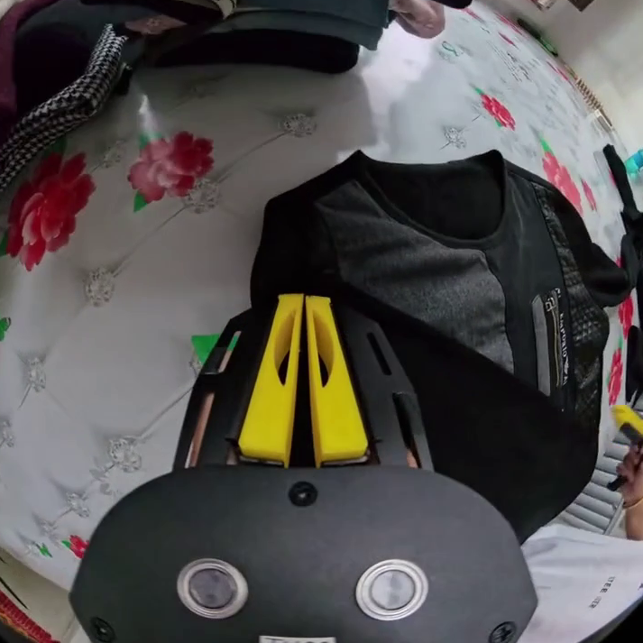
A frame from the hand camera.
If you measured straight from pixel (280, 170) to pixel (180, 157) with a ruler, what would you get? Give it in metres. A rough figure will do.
approx. 0.08 metres
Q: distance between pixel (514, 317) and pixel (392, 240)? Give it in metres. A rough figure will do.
approx. 0.13 metres
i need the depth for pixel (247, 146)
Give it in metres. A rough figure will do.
approx. 0.16 metres
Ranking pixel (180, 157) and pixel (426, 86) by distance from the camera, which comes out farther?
pixel (426, 86)
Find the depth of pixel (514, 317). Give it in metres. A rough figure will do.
approx. 0.19 metres
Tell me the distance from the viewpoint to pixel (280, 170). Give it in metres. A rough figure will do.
approx. 0.17 metres
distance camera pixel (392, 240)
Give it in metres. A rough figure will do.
approx. 0.17 metres
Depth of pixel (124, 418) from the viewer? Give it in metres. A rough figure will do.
approx. 0.14 metres
